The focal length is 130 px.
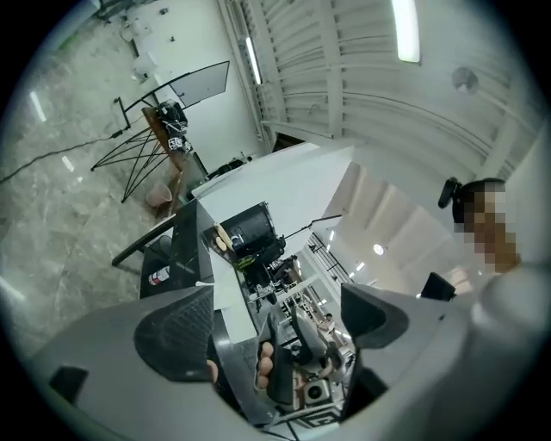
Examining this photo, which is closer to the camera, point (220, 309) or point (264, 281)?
point (220, 309)

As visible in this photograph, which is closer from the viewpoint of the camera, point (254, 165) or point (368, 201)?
point (254, 165)

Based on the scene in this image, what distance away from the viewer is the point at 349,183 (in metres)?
6.038

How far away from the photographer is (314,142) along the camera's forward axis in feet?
6.998

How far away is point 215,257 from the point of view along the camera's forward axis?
61.0 cm

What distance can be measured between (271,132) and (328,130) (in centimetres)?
216.6

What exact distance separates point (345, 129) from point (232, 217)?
7.108ft

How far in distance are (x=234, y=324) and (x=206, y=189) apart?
1.930 metres

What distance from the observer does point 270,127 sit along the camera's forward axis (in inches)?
130.67

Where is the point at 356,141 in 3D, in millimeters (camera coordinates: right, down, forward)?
(1126, -1136, 1502)

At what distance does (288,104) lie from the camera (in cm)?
241.6

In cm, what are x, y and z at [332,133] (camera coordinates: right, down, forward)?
(86.9, -139.5, 171.9)

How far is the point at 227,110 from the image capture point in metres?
3.174

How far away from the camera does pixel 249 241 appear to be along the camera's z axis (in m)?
1.927

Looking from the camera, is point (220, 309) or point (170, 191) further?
point (170, 191)

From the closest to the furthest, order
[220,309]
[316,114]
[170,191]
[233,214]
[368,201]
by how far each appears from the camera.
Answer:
[220,309] < [233,214] < [170,191] < [316,114] < [368,201]

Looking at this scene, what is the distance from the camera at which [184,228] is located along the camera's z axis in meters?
0.547

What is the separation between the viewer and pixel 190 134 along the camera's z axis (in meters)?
3.151

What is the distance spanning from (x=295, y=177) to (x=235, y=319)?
1.377m

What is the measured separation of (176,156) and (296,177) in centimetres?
122.8

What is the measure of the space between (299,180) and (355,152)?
981 millimetres

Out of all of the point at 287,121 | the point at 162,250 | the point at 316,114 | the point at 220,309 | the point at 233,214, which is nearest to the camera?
the point at 220,309

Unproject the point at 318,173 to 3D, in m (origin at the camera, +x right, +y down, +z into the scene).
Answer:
(0.507, -0.600, 1.522)
